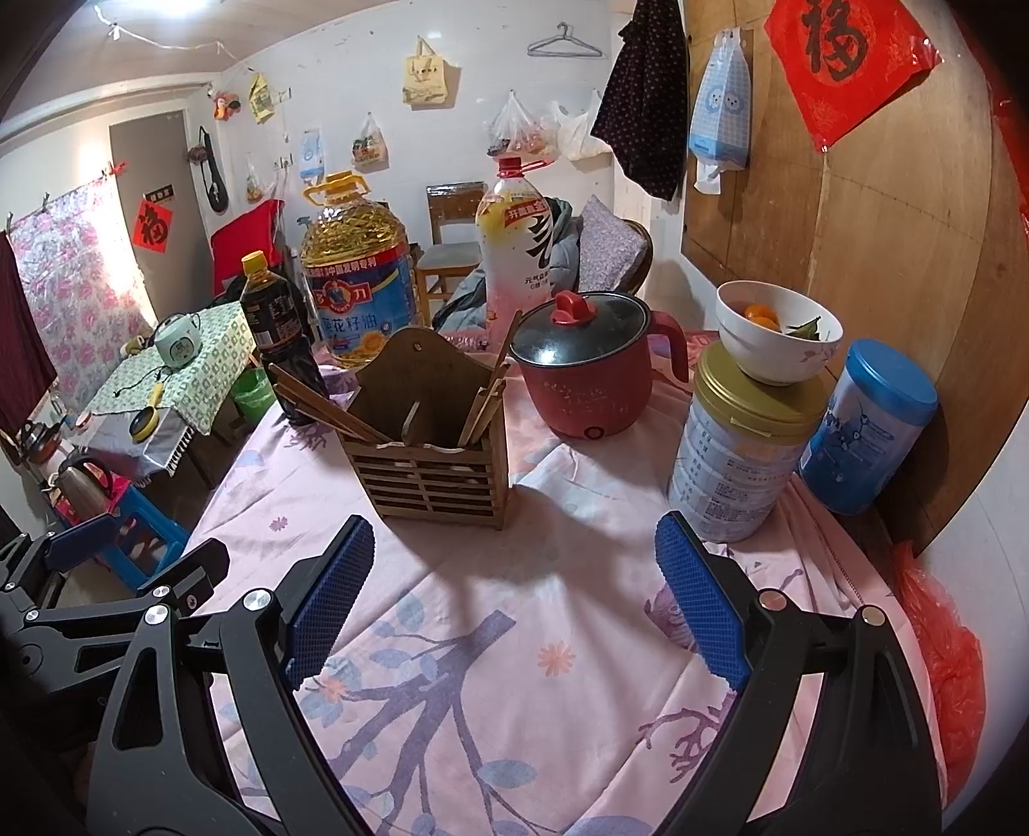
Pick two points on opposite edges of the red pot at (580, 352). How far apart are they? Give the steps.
Real span ≈ 18.4 cm
Edge pixels: (533, 400), (664, 313)
Span in pixels = √((664 - 533)² + (400 - 313)²) = 157 px
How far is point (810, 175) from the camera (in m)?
0.429
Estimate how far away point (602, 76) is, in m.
1.655
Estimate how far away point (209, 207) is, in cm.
201.7
